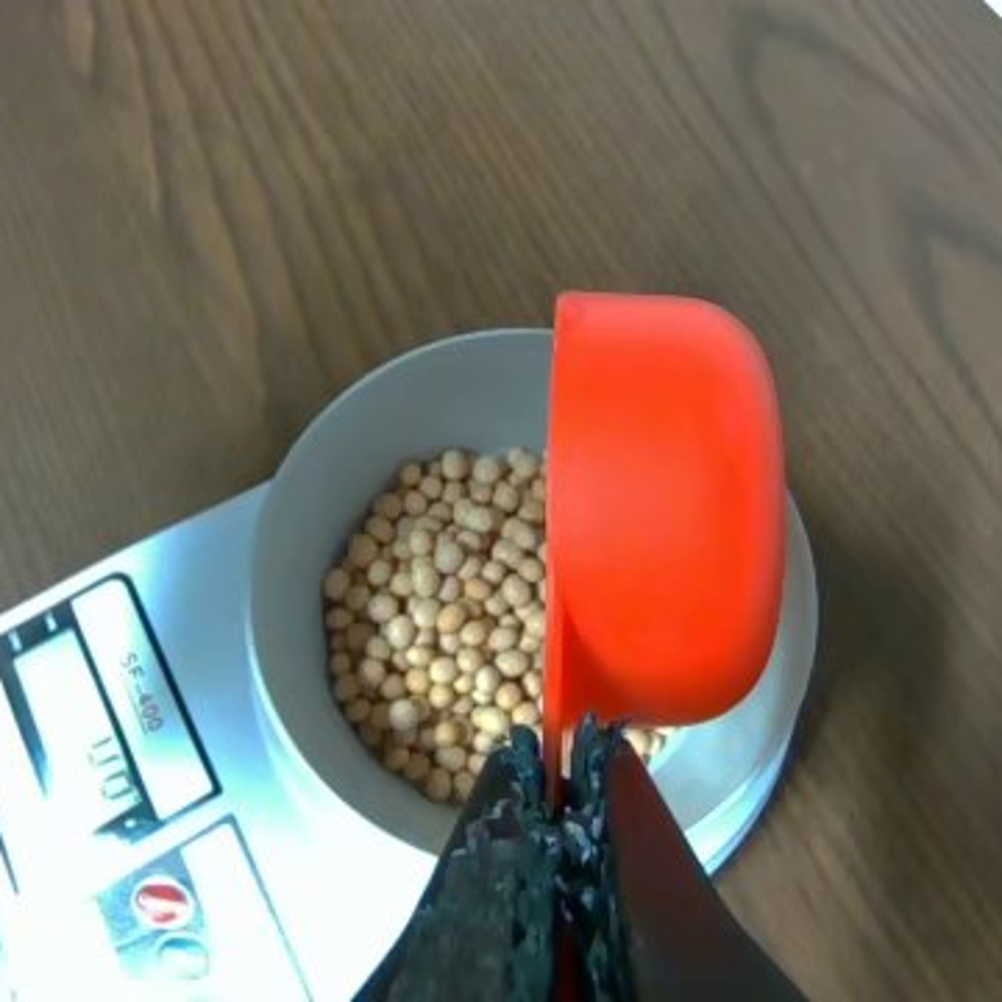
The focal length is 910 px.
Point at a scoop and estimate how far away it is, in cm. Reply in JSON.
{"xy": [663, 399], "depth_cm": 10.3}
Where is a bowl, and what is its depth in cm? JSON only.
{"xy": [460, 393], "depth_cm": 22.0}
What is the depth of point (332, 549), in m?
0.22
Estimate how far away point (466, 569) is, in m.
0.22
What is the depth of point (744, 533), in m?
0.10
